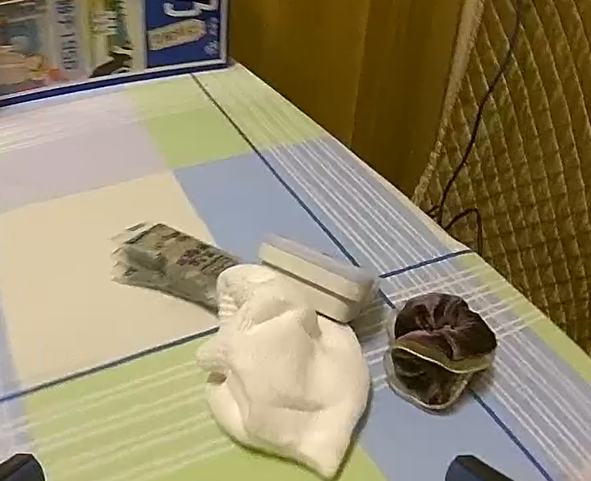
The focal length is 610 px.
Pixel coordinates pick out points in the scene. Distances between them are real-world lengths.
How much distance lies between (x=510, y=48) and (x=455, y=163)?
0.21 meters

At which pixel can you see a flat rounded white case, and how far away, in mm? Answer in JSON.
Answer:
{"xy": [318, 273], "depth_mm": 317}

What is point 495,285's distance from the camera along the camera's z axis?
40.1cm

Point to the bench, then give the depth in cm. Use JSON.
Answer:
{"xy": [98, 216], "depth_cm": 42.3}

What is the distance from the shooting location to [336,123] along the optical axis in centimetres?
94.1

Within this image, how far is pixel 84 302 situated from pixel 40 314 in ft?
0.09

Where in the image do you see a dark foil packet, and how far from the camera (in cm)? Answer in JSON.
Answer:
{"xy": [168, 261], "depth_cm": 35.5}

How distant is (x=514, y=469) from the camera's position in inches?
11.16

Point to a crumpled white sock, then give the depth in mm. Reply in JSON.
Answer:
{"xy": [290, 371], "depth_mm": 277}

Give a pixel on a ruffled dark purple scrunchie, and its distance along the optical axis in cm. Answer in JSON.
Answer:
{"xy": [440, 358], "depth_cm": 29.6}

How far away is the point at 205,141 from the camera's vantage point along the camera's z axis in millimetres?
522

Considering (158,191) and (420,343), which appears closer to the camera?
(420,343)

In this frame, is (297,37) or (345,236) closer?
(345,236)

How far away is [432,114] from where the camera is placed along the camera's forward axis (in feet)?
3.47

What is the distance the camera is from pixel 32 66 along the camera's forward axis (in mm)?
554

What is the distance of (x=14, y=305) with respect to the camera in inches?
13.58

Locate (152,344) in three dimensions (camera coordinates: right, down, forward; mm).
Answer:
(-80, 57, 332)

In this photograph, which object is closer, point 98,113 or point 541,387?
point 541,387

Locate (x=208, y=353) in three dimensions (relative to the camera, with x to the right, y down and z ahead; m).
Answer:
(-0.041, 0.054, 0.289)

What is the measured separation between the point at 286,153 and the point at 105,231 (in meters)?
0.18

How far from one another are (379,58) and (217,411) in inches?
29.41

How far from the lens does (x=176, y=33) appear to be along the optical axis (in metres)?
0.61
